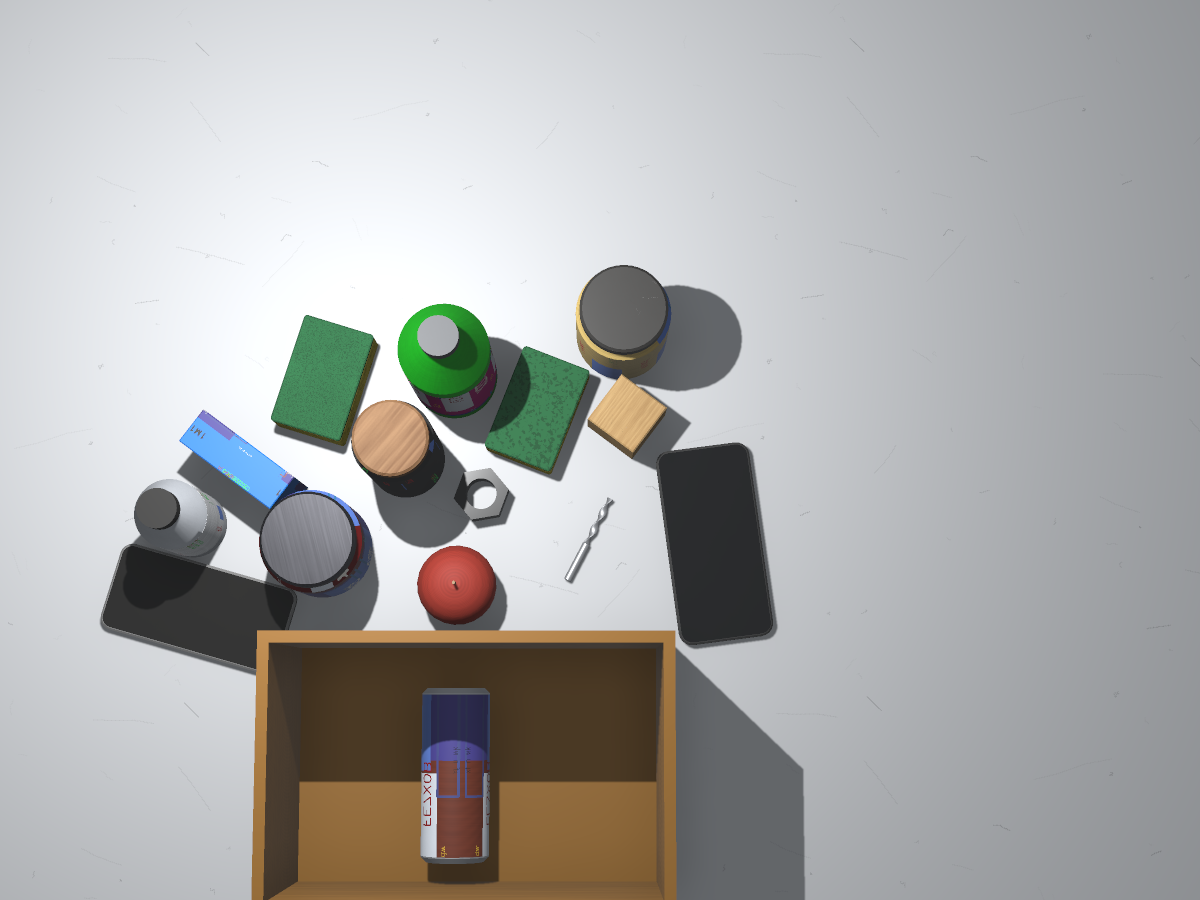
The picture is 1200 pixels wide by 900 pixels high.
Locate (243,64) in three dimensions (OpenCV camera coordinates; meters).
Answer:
(-0.297, -0.321, 1.644)

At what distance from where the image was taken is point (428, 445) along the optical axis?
1469mm

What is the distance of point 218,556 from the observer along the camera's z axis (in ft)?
5.225

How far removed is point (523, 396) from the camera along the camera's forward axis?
1583 millimetres

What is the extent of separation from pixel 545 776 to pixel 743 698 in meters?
0.170

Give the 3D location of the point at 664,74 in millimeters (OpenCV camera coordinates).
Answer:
(54, -313, 1645)

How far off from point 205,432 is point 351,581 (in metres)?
0.162

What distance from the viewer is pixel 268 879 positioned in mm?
1415

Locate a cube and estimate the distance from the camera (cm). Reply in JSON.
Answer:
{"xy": [626, 416], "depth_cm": 156.3}

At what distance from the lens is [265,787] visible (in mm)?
1402

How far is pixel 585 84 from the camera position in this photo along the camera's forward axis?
1643 millimetres

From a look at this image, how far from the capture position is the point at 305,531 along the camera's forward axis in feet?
4.900

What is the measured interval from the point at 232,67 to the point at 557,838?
0.687 metres

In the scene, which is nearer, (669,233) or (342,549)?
(342,549)

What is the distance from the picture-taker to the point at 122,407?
1607 mm

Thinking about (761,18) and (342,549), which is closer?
(342,549)

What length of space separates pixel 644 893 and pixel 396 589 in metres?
0.319
